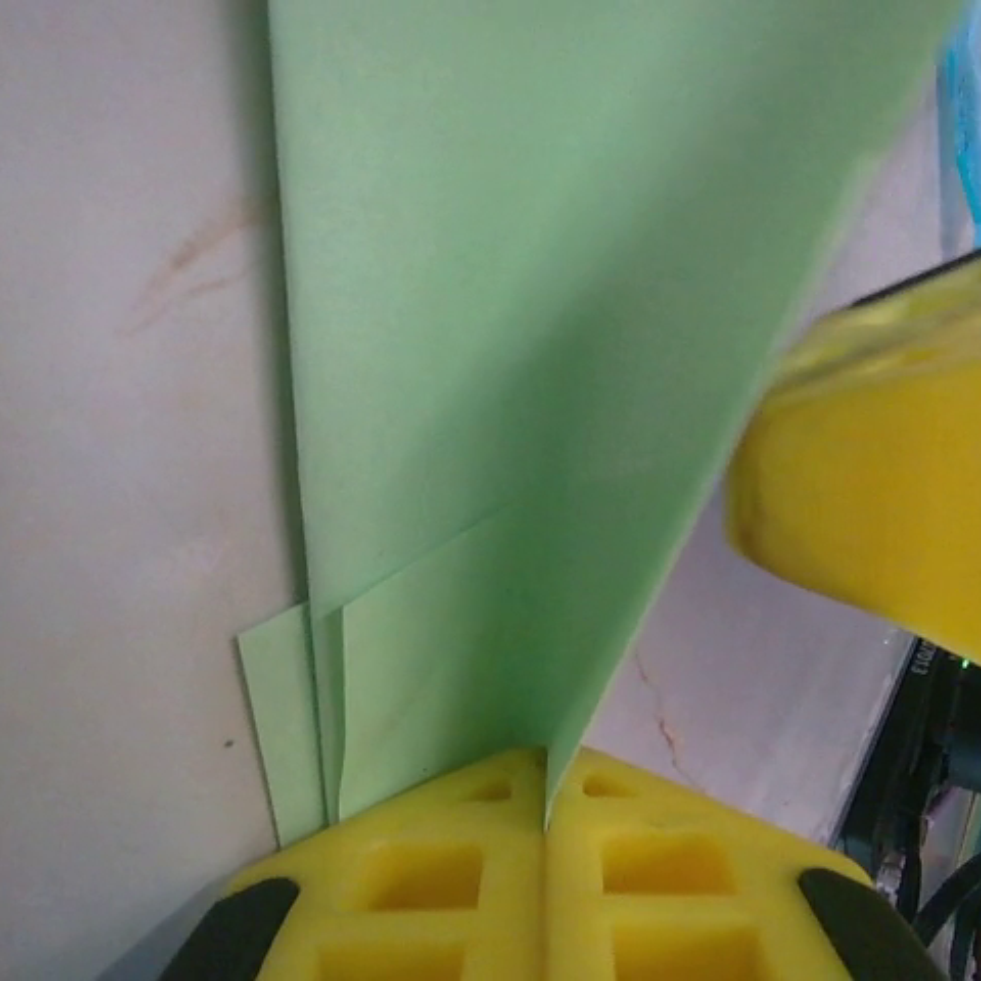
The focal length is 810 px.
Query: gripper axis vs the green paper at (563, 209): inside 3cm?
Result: no
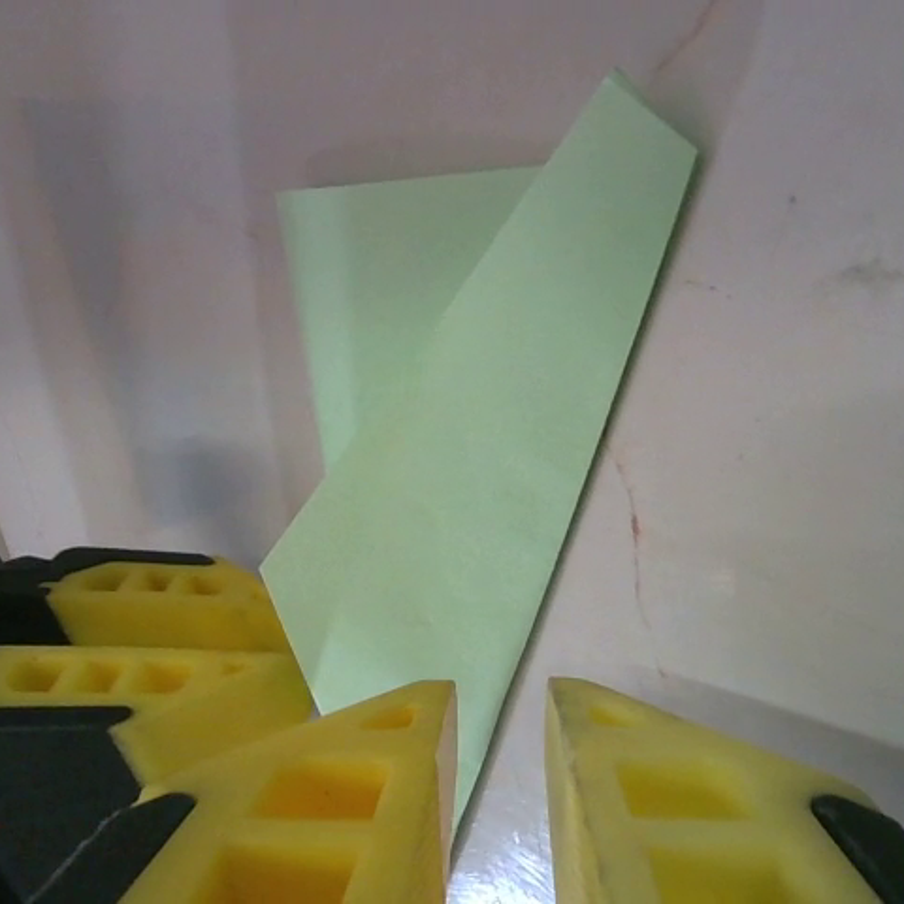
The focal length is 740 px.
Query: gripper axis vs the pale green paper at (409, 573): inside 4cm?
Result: yes
